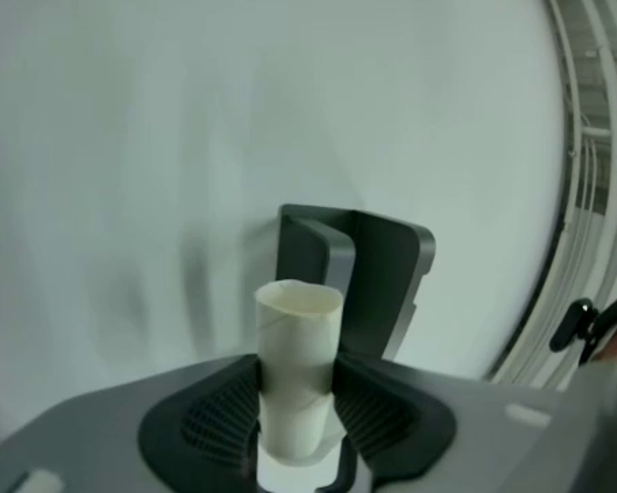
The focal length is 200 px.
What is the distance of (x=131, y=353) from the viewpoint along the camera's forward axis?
0.157m

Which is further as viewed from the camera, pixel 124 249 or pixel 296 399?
pixel 124 249

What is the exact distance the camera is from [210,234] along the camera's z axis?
0.160m

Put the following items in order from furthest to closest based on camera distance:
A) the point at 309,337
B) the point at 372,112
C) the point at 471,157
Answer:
the point at 471,157, the point at 372,112, the point at 309,337

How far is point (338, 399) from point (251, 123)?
19.3 cm

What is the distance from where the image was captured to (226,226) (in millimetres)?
163

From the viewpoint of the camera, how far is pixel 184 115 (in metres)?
0.128

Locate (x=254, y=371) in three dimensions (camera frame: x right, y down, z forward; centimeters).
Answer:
(-2.3, 5.5, 8.0)

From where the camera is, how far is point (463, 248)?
0.268m

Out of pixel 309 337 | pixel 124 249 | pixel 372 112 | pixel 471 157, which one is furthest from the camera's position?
pixel 471 157

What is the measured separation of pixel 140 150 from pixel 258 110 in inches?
3.90

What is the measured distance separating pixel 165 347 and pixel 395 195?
289 millimetres

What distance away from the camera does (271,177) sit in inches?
6.48

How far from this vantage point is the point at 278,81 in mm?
144

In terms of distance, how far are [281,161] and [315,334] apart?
0.455ft

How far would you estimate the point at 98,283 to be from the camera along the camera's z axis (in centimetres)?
13.3

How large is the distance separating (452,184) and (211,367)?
30.2cm

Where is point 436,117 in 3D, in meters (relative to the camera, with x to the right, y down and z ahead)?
(0.150, -0.149, 0.199)

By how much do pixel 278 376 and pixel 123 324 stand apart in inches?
7.18

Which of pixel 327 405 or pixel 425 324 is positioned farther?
pixel 425 324

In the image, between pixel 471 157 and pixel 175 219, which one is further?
pixel 471 157

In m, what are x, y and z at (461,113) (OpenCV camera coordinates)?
(0.199, -0.171, 0.209)

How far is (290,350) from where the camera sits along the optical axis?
0.256 feet
